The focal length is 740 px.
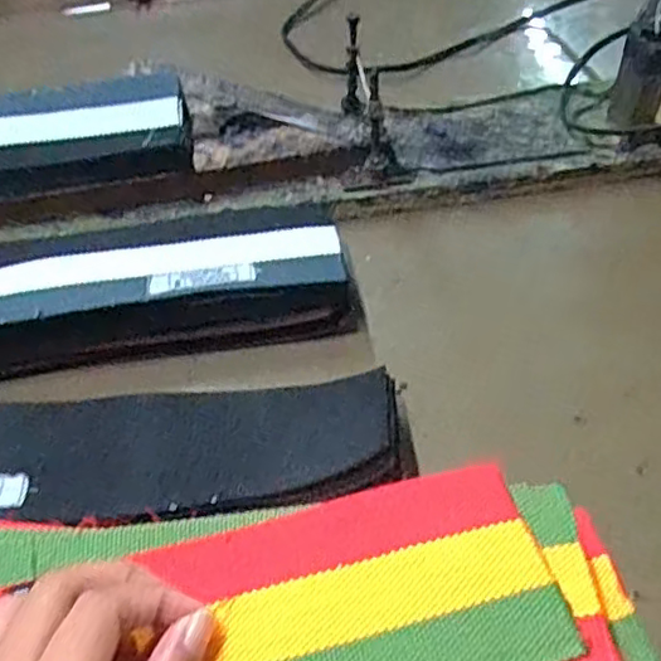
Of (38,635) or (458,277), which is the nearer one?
(38,635)

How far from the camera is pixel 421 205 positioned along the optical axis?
1.713 feet

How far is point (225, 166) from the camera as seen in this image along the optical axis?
511 mm

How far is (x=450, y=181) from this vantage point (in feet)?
1.715

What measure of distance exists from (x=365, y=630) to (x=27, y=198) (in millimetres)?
374

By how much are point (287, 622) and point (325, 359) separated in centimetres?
19.5

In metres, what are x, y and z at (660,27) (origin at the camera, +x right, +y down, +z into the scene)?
(0.211, -0.194, 0.472)

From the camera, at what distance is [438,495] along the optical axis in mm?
298

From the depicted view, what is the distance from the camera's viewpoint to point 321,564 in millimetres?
284

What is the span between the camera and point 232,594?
27.9 centimetres

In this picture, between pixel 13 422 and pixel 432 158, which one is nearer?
pixel 13 422

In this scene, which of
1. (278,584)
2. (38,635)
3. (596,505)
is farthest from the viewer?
(596,505)

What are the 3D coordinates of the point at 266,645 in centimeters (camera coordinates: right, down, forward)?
(-2.3, 11.1, 26.6)

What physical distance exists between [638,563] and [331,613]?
0.165 meters

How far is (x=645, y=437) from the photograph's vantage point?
15.62 inches

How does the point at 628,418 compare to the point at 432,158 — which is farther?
the point at 432,158

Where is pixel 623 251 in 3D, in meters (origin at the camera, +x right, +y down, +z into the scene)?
(0.189, -0.051, 0.479)

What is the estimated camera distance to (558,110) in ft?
1.853

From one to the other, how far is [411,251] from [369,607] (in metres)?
0.276

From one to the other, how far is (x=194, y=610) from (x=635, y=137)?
1.456ft

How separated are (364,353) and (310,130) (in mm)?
177

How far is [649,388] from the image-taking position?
1.362 feet

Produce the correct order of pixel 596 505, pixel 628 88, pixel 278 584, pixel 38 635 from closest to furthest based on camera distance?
1. pixel 38 635
2. pixel 278 584
3. pixel 596 505
4. pixel 628 88
